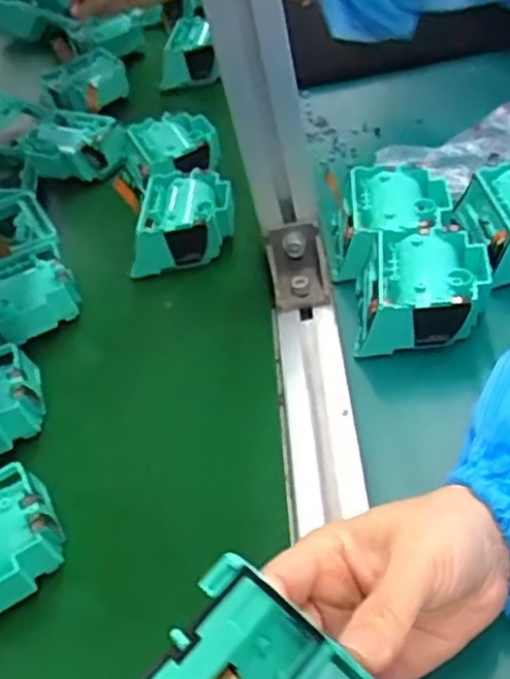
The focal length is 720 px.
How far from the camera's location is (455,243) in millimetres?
434

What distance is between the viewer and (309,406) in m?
0.408

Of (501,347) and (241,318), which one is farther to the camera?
(241,318)

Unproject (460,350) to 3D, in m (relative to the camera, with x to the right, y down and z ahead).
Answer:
(0.121, 0.007, 0.413)

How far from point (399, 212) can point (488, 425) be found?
20.0cm

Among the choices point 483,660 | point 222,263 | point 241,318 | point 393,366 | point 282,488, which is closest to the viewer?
point 483,660

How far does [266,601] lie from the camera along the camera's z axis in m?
0.199

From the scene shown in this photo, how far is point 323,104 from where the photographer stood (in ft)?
2.171

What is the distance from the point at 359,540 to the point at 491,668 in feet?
0.325

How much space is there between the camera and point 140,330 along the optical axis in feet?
1.692

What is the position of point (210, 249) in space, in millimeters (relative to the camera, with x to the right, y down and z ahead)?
(-31, -63, 529)

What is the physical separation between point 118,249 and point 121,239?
1.1 centimetres

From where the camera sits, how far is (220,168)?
626 mm

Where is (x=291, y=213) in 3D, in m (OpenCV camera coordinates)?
(0.026, -0.082, 0.486)

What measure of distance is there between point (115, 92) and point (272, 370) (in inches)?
17.33

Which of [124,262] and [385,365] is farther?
[124,262]

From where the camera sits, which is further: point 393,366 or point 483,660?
point 393,366

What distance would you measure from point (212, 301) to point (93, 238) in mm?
161

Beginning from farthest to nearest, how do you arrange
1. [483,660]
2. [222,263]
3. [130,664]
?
1. [222,263]
2. [130,664]
3. [483,660]

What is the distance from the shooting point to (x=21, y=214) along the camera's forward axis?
59.5cm

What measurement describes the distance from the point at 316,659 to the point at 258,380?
0.263 meters

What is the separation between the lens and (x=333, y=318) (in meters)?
0.458

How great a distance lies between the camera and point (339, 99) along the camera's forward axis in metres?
0.660
